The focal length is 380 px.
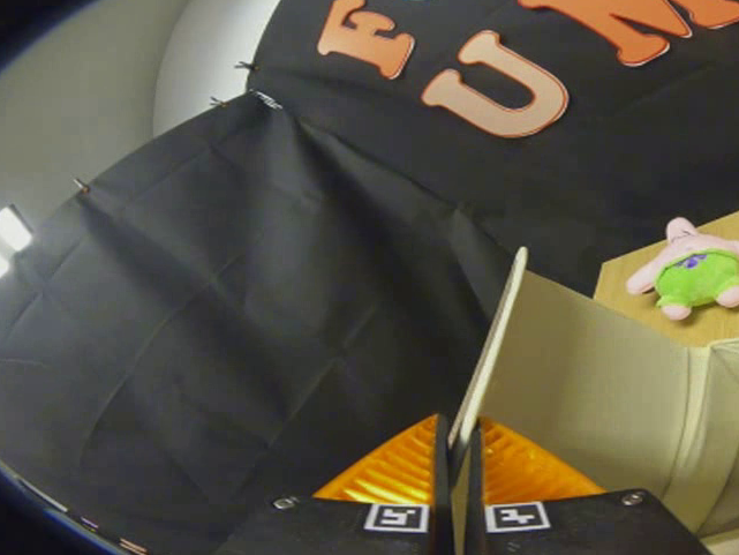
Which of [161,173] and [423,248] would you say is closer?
[161,173]

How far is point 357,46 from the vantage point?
72.5 cm

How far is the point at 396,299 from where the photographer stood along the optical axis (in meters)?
0.954

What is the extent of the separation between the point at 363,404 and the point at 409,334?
239 mm

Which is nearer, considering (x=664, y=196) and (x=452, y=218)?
(x=664, y=196)

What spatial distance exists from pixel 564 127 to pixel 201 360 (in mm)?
896

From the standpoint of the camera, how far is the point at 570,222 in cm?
80.6

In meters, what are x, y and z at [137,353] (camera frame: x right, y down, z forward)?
(-0.482, 0.164, 0.648)

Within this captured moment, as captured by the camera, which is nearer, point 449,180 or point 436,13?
point 436,13

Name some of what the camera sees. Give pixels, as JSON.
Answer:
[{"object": "raised lid", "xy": [490, 349]}]

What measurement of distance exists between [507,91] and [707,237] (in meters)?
0.497

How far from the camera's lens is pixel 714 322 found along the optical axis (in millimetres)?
335

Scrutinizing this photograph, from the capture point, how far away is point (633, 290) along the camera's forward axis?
0.458m

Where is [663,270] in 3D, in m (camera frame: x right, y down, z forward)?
(0.388, -0.014, 0.394)

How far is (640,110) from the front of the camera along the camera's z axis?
1.596ft

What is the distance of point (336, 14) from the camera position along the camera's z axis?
663 millimetres

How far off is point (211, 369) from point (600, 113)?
0.941m

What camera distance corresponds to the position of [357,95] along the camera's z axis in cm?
85.6
